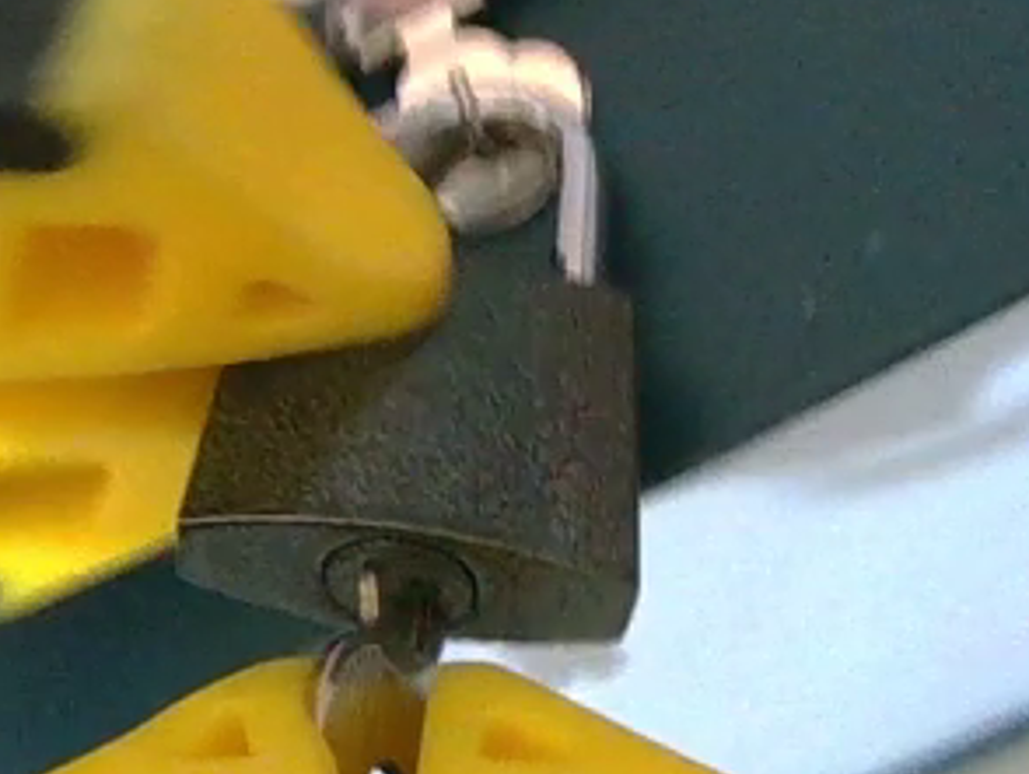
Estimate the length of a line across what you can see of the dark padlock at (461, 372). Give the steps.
Actual span ≈ 3.0 cm
Opposite edges: (225, 372), (631, 372)
Span in pixels = 631 − 225 = 406 px
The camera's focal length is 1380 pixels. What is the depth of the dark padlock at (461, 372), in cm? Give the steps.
Depth = focal length × actual span / span in pixels = 1380 × 3.0 / 406 = 10.2 cm
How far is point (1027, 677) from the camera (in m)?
0.185
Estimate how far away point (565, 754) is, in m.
0.077
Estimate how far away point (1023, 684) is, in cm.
18.7
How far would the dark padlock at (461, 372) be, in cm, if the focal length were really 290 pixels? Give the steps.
Depth = focal length × actual span / span in pixels = 290 × 3.0 / 406 = 2.1 cm
